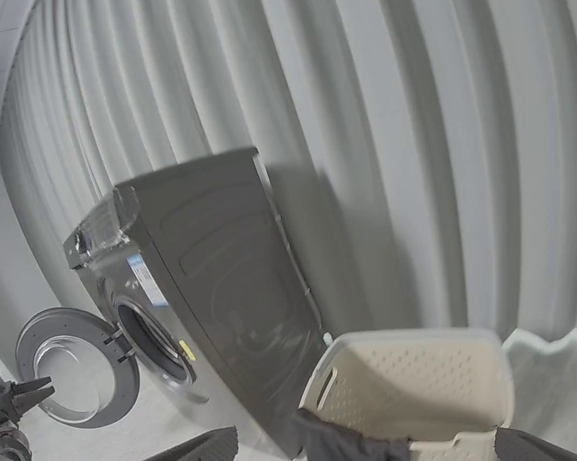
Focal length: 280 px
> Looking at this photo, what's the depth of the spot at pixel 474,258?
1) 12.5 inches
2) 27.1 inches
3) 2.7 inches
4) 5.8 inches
2
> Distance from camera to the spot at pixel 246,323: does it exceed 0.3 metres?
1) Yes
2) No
1
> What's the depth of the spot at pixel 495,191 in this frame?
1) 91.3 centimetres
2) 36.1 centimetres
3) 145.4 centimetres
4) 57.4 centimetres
4
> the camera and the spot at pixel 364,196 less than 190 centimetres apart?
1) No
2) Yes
2
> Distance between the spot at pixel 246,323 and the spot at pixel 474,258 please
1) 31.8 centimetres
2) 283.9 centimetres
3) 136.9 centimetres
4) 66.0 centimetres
4
